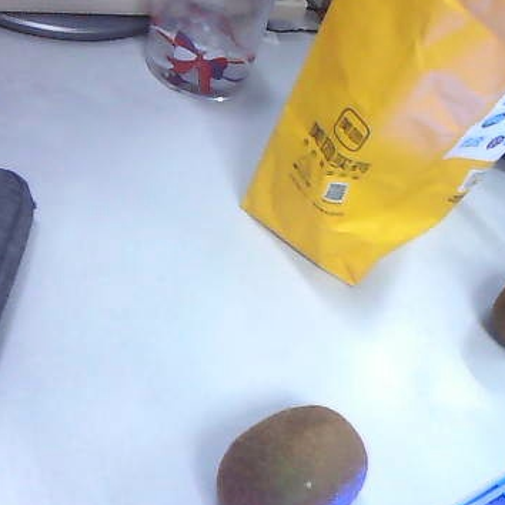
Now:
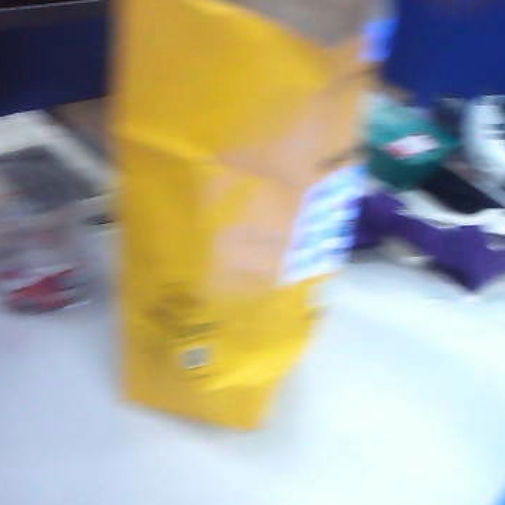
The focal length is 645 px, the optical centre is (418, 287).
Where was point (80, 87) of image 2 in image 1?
out of view
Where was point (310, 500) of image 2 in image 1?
[389, 371]
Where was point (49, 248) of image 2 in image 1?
[226, 31]
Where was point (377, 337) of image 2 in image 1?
[492, 247]
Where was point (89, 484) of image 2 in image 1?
[197, 271]
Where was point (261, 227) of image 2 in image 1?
[466, 86]
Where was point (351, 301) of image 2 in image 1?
[477, 202]
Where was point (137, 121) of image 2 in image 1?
out of view
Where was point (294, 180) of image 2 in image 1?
out of view
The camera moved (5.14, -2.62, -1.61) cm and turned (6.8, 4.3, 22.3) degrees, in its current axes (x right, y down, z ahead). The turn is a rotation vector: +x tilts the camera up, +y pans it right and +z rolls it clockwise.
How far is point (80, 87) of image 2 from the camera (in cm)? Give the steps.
Match in image 1: out of view, so can't triangulate
Depth ≈ 70.6 cm
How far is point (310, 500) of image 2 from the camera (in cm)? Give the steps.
Match in image 1: (389, 371)
Lens distortion: small
Without the rotation = (389, 371) rotated by (-6.8, -4.3, -22.3) degrees = (390, 463)
Disparity in x = 390 - 310 = 80 px
Pixels from centre = 390 - 418 = -28 px
Depth = (focal length · move right - pixels from centre · move ahead) / disparity = (645 · 5.14 - (-28) · (-1.61)) / 80 = (3315.3 - 45.08) / 80 = 3270.22 / 80 = 40.9 cm
